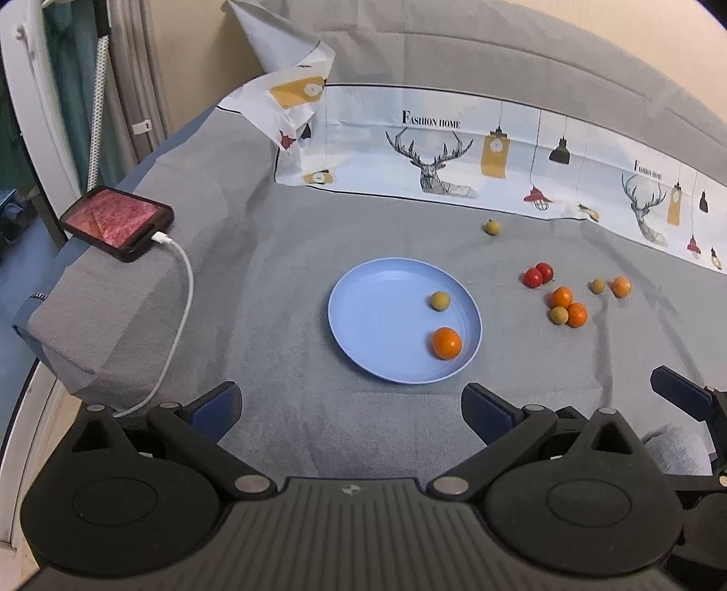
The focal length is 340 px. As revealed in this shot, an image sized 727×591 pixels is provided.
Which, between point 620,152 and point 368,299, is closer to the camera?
point 368,299

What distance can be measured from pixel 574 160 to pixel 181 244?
808mm

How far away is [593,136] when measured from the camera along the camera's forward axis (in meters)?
0.570

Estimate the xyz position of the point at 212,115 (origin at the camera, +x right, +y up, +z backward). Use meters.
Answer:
(-0.232, 0.309, -0.456)

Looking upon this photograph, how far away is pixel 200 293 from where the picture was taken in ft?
1.128

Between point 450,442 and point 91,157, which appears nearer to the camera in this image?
point 450,442

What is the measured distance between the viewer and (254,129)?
0.482m

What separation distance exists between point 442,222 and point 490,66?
0.373 m

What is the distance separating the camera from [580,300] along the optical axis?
474mm

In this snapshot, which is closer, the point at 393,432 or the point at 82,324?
the point at 82,324

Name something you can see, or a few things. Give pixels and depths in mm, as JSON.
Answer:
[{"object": "gray bedcover", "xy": [272, 255], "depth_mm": 499}, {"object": "deer-pattern sheet", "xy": [454, 149], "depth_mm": 668}]

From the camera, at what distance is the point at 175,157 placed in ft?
1.223

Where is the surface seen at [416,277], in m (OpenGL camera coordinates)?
(0.088, 0.038, -0.473)

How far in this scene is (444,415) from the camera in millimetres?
352

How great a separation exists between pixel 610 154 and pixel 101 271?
3.209 feet

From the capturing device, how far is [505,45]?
0.496 m

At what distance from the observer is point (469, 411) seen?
5.30 inches

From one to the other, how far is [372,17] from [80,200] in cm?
61.8
